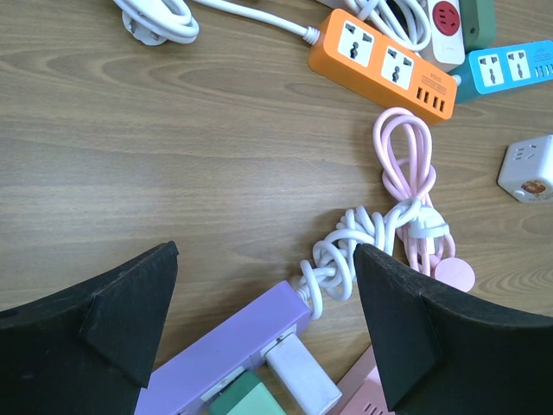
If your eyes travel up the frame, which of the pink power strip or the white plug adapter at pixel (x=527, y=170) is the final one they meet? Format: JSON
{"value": "the white plug adapter"}
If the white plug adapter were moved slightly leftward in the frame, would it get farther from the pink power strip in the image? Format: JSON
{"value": "no"}
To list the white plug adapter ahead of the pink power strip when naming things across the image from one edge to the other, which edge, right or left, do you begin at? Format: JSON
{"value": "right"}
